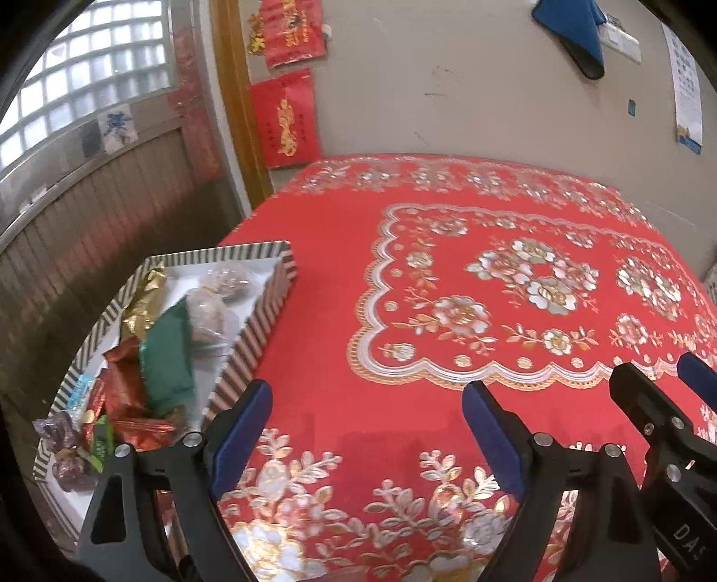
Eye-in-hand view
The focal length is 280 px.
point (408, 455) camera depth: 14.3 cm
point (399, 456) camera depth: 14.3 cm
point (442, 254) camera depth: 27.7 cm
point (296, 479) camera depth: 13.7 cm
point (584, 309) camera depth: 20.5 cm
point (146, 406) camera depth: 13.5 cm
